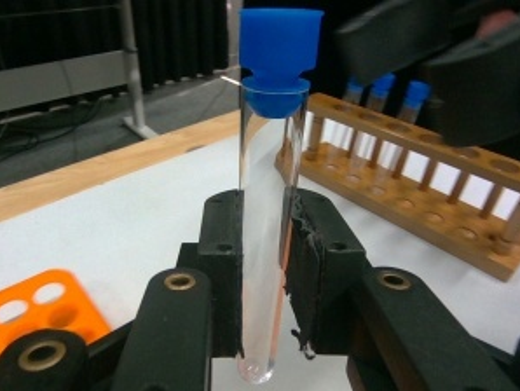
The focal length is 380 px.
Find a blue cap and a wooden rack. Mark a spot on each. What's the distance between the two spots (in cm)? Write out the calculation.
Blue cap: pixel (278, 37), depth ≈ 5.7 cm
Wooden rack: pixel (491, 241), depth ≈ 33.0 cm
Gap in the image plane ≈ 22.9 cm
Depth gap = 33.0 - 5.7 = 27.3 cm
Distance = √(gap in the image plane² + depth gap²) = √(22.9² + 27.3²) = 35.6 cm
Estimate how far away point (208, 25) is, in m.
2.43
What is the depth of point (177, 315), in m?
0.06
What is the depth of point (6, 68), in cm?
170.8
